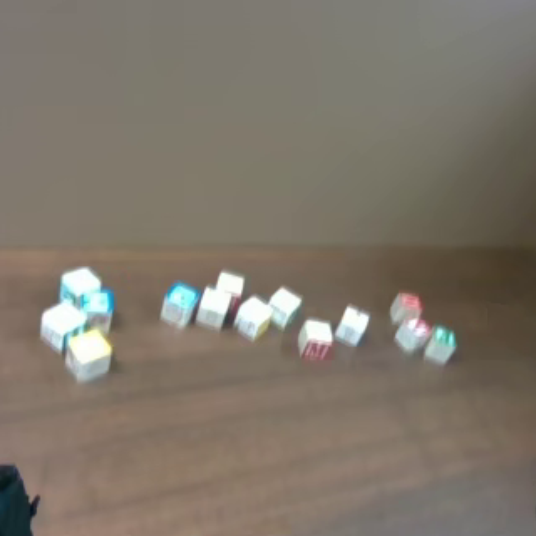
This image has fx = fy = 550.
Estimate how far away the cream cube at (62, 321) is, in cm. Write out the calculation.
Physical span ≈ 4.0 cm
Endpoints: (46, 340), (75, 308)
Span in pixels = √((75 - 46)² + (340 - 308)²) = 43 px
Distance = focal length · physical span / span in pixels = 550 · 4.0 / 43 = 51.2 cm
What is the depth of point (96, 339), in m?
0.51
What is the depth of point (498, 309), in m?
0.86
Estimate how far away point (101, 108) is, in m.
0.55
